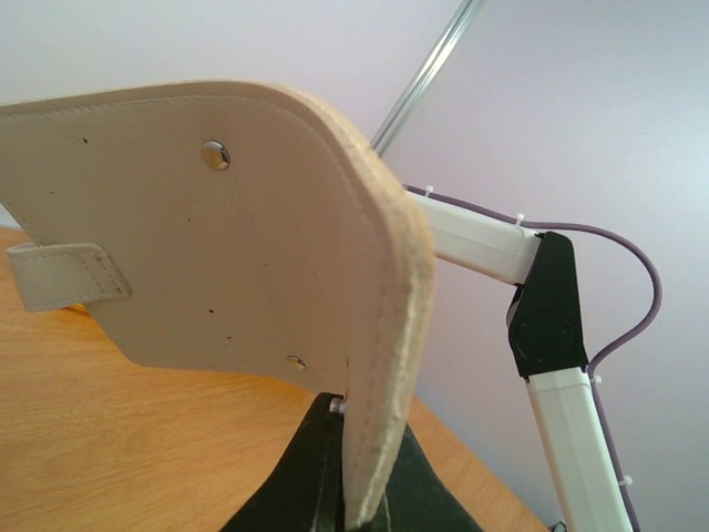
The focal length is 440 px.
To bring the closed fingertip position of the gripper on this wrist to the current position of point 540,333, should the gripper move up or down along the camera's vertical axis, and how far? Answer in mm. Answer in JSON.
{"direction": "down", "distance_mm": 29}

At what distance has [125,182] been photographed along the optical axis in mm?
119

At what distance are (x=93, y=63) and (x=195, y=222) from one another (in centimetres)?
54.9

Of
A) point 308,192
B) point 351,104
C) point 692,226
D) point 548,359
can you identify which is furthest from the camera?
point 351,104

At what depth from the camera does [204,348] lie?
0.159 m

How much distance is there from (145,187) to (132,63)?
21.83 inches

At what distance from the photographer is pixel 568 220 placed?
77.1 centimetres

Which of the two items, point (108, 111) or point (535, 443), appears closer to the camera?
point (108, 111)

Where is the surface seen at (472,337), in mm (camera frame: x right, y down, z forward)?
(232, 142, 828)

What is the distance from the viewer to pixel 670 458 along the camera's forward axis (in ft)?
2.141

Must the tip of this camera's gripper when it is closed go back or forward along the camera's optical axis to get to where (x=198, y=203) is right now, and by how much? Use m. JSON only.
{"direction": "forward", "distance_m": 0.020}

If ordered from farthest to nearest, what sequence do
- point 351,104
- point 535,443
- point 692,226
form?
point 351,104 > point 535,443 > point 692,226

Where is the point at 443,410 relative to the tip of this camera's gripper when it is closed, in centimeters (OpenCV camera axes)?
(17.7, 24.9, 73.4)

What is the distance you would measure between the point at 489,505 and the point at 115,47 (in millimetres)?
818

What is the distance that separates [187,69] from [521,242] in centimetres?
51.4

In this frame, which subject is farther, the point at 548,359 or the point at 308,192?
the point at 548,359

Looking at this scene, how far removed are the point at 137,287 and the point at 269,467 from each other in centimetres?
37.4

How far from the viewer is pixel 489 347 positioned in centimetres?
81.0

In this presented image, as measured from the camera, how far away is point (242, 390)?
542 mm

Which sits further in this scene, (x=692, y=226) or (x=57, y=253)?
(x=692, y=226)

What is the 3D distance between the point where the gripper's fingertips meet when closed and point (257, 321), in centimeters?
5.4

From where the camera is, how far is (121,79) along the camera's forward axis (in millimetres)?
565

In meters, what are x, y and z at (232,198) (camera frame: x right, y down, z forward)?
(-0.030, -0.016, 0.110)

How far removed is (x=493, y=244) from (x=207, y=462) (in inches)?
13.70

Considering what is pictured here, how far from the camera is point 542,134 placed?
0.815 m

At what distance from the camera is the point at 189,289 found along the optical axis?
14.1cm

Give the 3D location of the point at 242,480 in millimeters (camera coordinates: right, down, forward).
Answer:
(-107, 214, 423)
